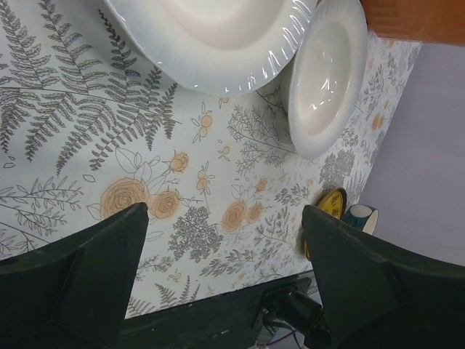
How far must I translate sideways so my jaws align with the plate seen at (220, 47) in m? left: 0.004
How far must the jaws travel forward to reach the level of the plate seen at (220, 47) in m? Number only. 0.119
